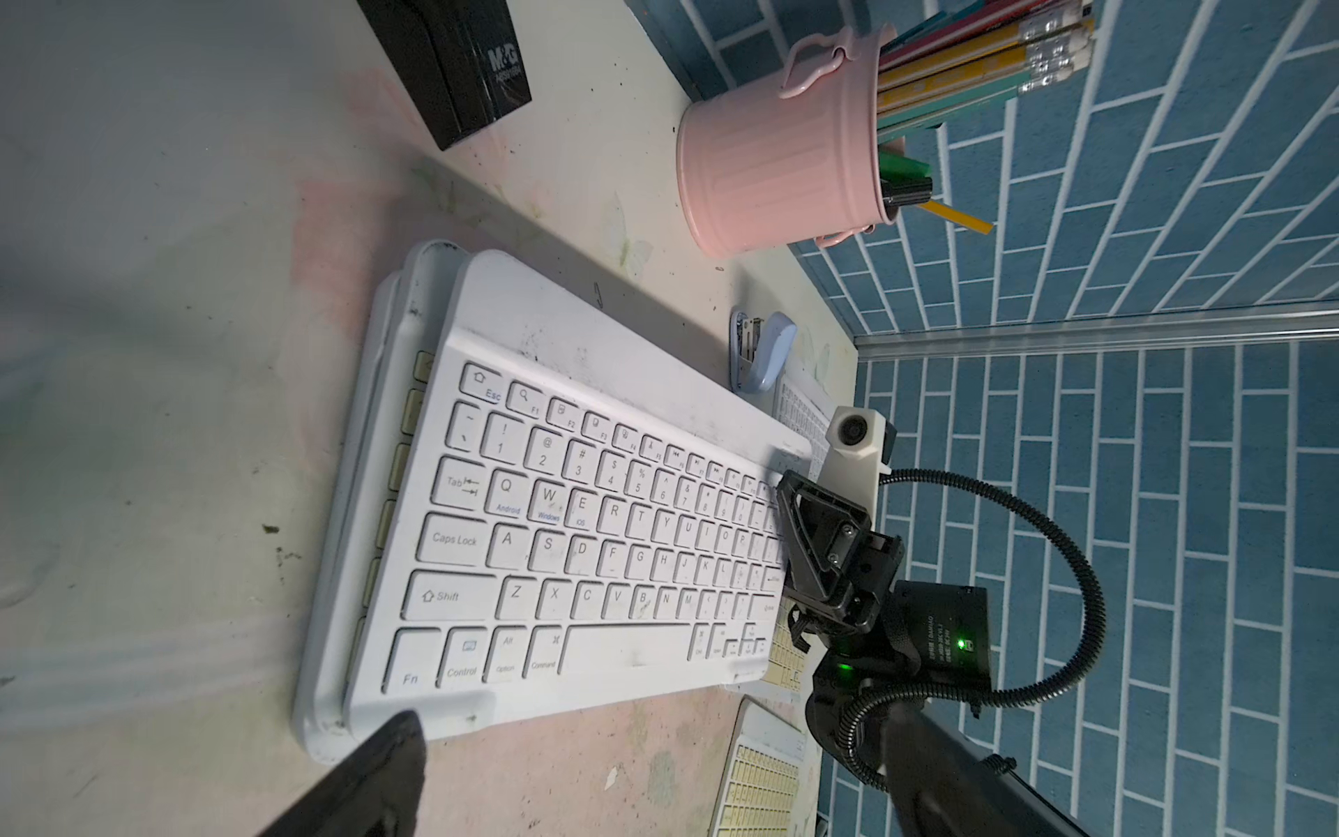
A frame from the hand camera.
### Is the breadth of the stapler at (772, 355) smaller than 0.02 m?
Nope.

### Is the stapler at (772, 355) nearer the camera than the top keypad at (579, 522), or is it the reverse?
top keypad

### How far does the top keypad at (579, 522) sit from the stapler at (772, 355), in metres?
0.222

